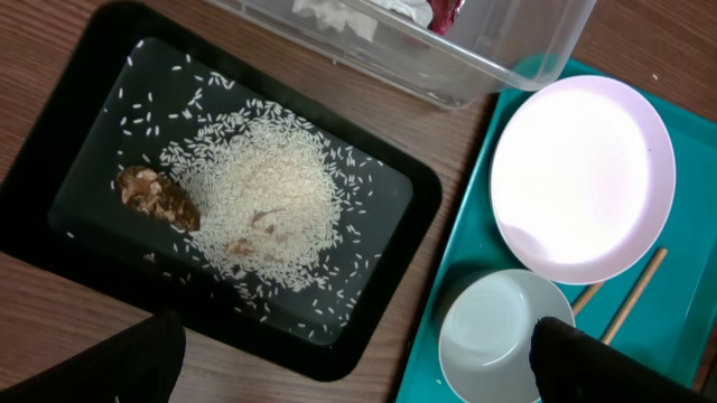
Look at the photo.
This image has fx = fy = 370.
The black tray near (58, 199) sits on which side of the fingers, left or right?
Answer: left
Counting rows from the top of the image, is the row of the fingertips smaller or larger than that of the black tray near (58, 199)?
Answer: larger
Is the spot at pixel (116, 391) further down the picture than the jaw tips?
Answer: yes
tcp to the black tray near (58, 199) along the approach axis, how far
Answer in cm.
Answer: 17.1
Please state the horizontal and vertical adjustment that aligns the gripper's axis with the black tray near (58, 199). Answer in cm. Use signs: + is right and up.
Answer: [-22.5, -4.4]
